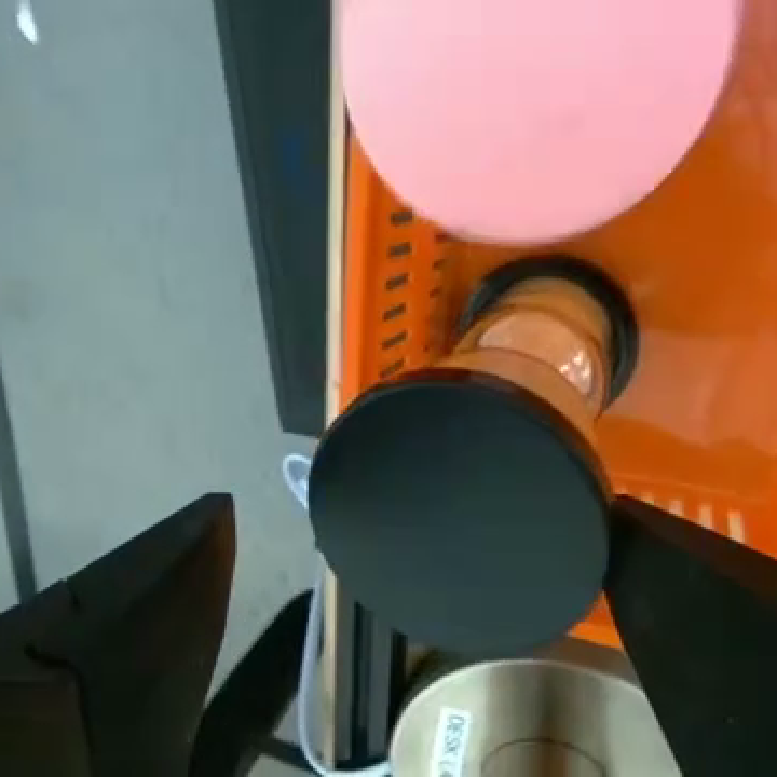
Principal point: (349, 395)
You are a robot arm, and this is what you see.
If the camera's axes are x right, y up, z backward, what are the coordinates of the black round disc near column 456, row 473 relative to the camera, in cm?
(1.4, -1.0, -8.8)

